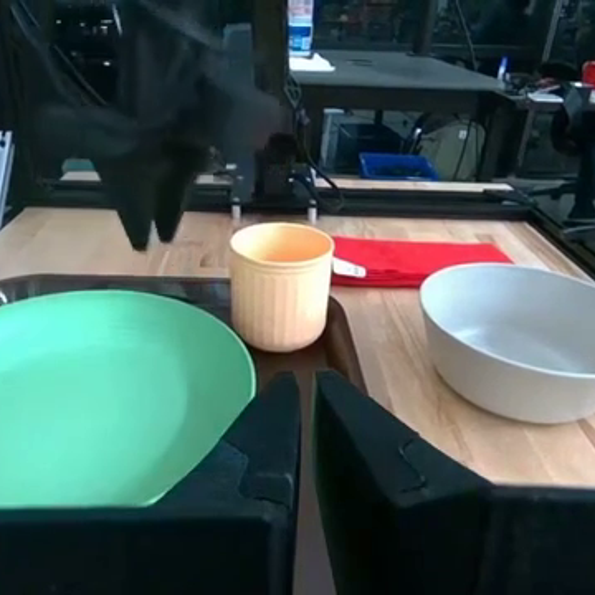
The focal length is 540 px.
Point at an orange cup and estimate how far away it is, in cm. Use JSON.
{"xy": [281, 285], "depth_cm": 41.6}
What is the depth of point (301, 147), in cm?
75.6
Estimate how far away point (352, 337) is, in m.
0.49
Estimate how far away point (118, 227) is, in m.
0.72
